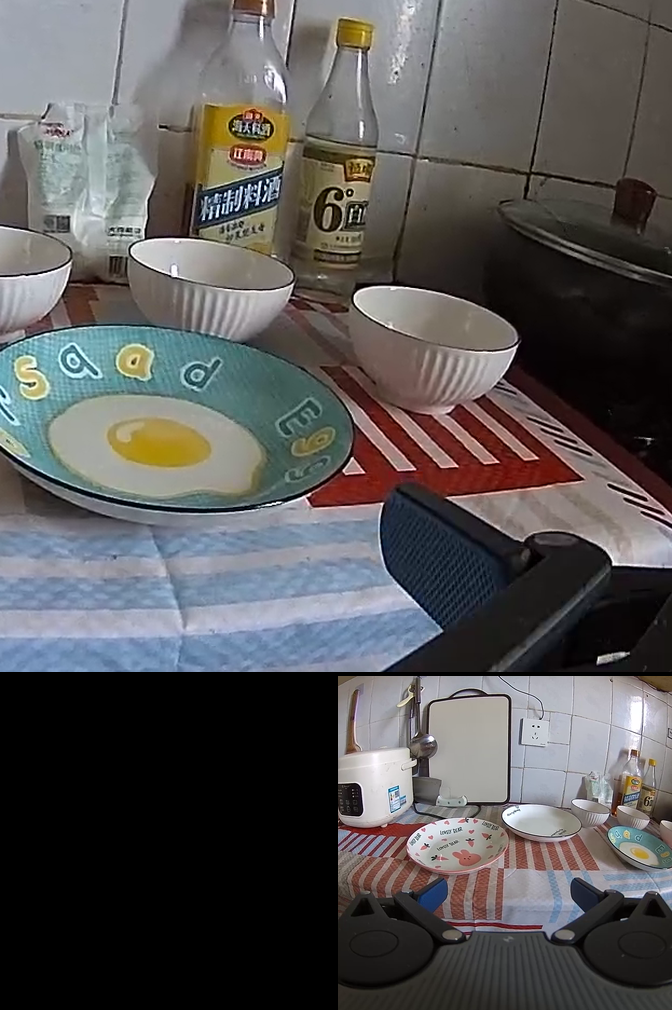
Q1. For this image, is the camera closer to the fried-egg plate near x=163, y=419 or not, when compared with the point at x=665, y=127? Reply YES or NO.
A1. YES

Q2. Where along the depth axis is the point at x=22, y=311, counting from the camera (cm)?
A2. 48.1

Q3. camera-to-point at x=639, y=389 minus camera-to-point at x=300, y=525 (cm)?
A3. 27.2

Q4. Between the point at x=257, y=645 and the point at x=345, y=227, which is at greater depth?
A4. point at x=345, y=227

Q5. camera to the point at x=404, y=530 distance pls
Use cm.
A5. 13.1

